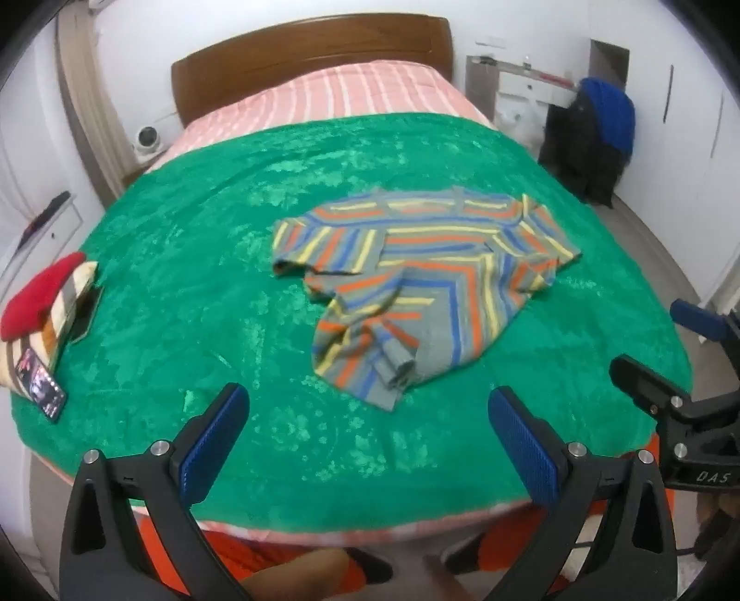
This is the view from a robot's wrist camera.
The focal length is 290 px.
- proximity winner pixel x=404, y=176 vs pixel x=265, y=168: pixel x=404, y=176
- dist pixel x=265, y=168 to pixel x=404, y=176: 48.0cm
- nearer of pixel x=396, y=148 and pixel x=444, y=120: pixel x=396, y=148
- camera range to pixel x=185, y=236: 59.4cm
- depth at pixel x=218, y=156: 102.0cm
